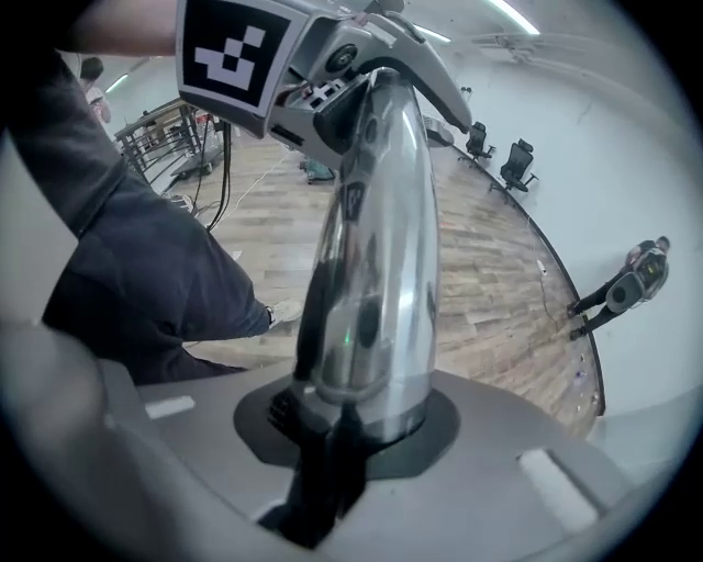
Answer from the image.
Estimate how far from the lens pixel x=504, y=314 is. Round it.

roughly 40 inches

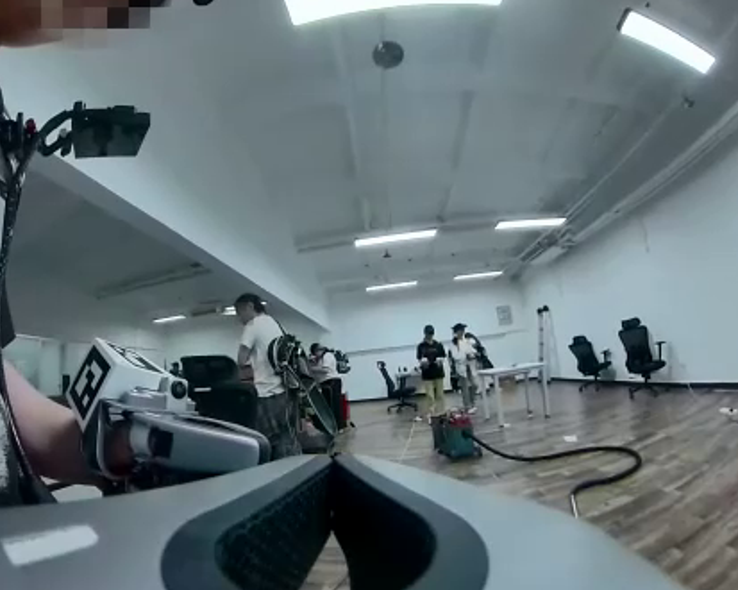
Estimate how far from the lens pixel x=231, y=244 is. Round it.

roughly 104 inches

